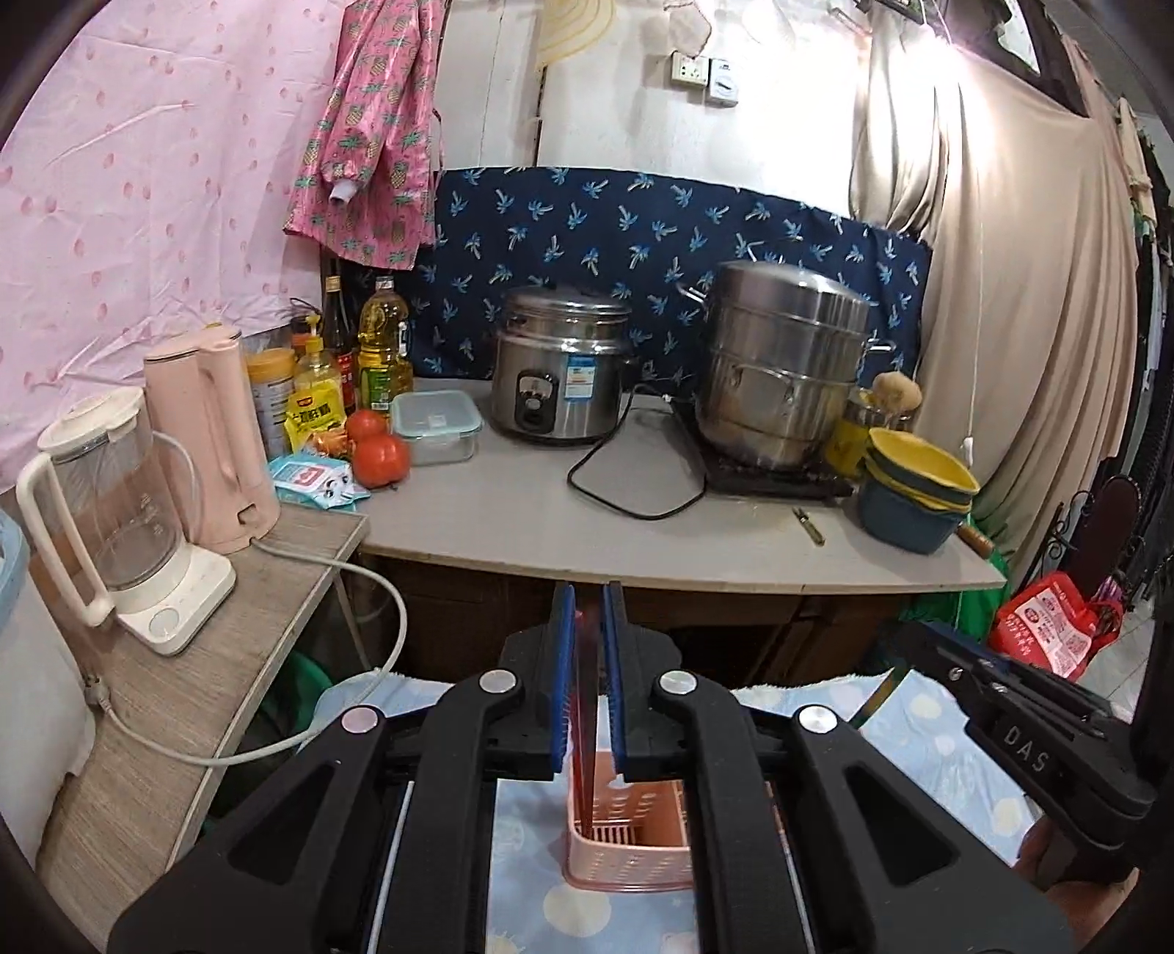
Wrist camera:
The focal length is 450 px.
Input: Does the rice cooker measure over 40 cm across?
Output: no
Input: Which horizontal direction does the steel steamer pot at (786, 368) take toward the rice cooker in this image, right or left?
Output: left
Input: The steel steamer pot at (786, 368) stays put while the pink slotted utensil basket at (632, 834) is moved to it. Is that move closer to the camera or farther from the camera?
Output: farther
